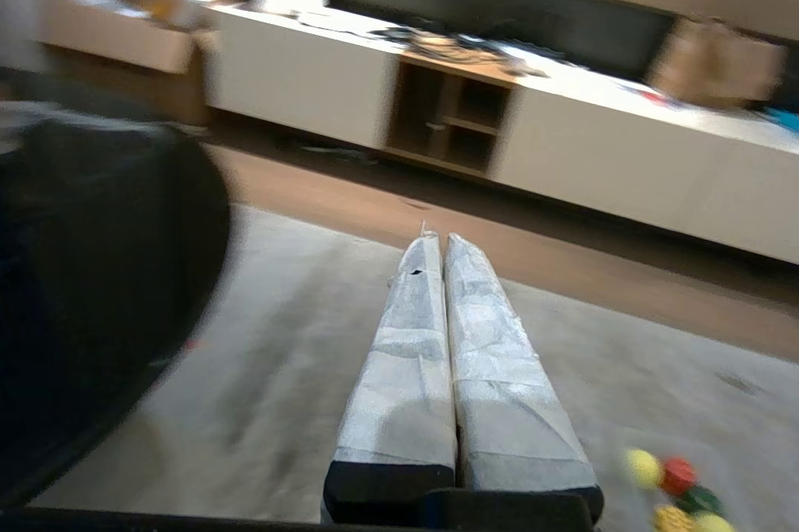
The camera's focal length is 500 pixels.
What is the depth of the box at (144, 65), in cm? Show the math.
Actual span ≈ 53.1 cm
Endpoints: (41, 33), (203, 83)
Span in the image = √((203 - 41)² + (83 - 33)²) = 170 px
Depth = focal length × actual span / span in the image = 500 × 53.1 / 170 = 156.2 cm
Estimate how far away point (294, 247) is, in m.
1.31
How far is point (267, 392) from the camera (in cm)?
92.4
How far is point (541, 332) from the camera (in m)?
1.20
